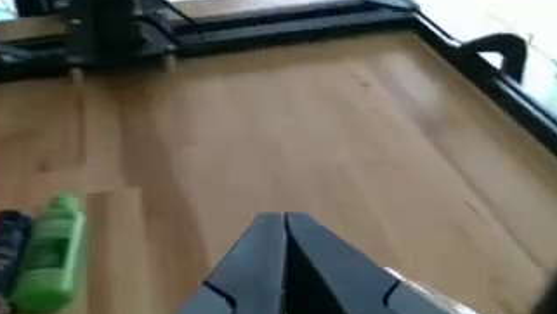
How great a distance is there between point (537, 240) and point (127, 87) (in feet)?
1.37

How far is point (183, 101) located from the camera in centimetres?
58.2

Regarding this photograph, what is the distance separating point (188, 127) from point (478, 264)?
0.933ft

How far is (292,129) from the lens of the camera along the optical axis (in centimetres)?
54.3

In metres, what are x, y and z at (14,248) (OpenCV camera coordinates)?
(-0.185, 0.065, 0.382)

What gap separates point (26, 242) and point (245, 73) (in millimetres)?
317

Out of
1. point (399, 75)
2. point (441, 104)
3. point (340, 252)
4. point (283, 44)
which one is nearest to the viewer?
point (340, 252)

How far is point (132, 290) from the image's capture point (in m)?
0.38

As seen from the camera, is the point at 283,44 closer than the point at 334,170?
No

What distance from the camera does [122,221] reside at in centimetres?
43.8

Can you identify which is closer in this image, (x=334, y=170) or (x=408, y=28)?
(x=334, y=170)

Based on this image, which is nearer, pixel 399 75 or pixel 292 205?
pixel 292 205

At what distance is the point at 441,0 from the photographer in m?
2.99

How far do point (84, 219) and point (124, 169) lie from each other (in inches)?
3.11

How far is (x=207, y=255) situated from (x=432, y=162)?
0.718 ft

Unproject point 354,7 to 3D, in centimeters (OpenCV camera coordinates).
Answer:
(10.0, -19.7, 74.2)

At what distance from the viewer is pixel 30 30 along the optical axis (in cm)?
70.4

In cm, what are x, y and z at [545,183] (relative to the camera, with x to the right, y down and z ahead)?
(22.1, 2.1, 48.3)

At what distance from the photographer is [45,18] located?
736 millimetres

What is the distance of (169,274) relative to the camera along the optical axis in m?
0.40

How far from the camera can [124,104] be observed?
574mm

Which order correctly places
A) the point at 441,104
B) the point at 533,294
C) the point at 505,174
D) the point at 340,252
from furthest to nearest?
1. the point at 441,104
2. the point at 505,174
3. the point at 533,294
4. the point at 340,252

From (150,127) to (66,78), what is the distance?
148 millimetres
